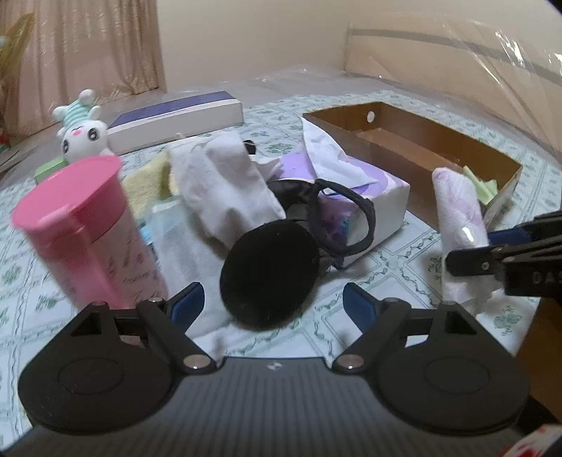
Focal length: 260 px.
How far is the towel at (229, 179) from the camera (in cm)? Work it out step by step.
Physical span ≈ 6.8 cm
Edge pixels: (187, 205), (254, 164)
Span in the image = √((254 − 187)² + (205 − 164)²) = 79 px
Distance from the camera = focal length × physical span ÷ span in the image = 260 × 6.8 ÷ 79 = 22.4 cm
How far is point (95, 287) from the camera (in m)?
0.122
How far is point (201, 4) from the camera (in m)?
0.982
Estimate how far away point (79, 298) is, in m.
0.136
